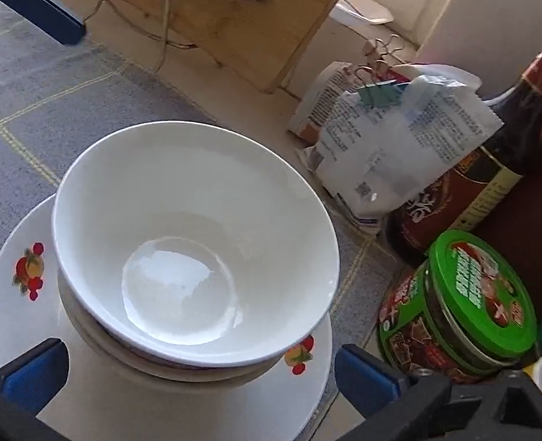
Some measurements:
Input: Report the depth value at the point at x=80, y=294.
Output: From the lens, the point at x=80, y=294 is about 0.108 meters away.
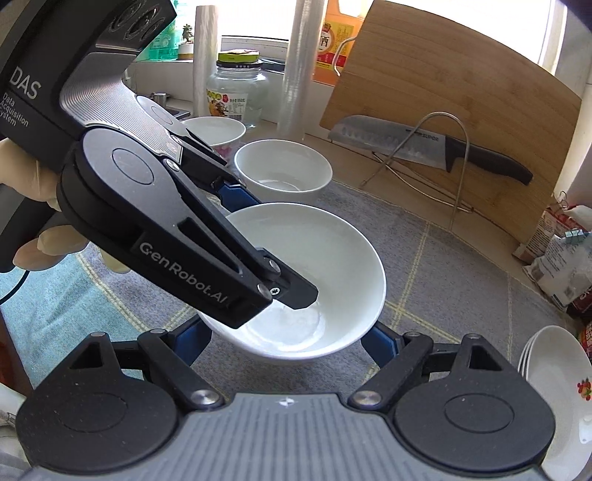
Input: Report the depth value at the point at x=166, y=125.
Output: From the lens, the point at x=166, y=125 is about 0.137 meters away.
